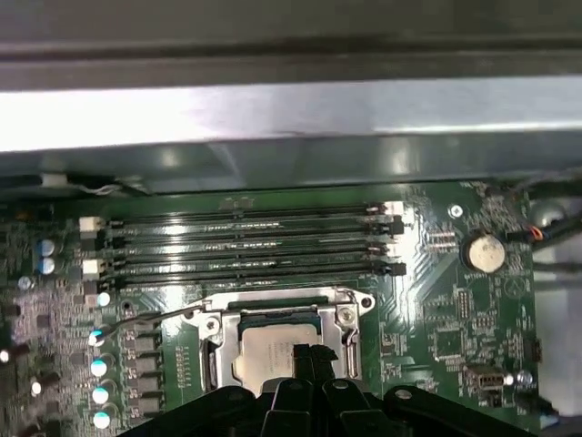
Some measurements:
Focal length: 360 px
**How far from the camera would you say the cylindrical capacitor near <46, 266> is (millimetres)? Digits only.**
177

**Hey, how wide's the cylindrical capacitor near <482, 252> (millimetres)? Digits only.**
23

